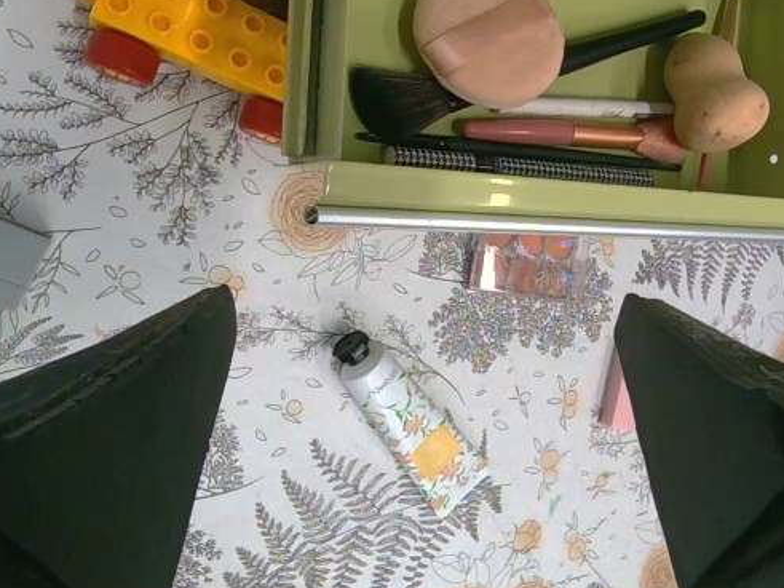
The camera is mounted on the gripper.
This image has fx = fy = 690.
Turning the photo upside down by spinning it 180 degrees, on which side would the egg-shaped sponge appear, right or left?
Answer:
left
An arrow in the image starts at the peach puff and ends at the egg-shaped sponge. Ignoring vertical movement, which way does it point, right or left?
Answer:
right
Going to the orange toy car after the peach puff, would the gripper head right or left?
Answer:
left
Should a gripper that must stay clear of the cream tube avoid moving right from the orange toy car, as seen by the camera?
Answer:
yes
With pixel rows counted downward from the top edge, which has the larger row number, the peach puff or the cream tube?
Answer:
the cream tube
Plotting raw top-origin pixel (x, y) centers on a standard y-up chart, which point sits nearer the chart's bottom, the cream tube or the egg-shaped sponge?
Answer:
the egg-shaped sponge
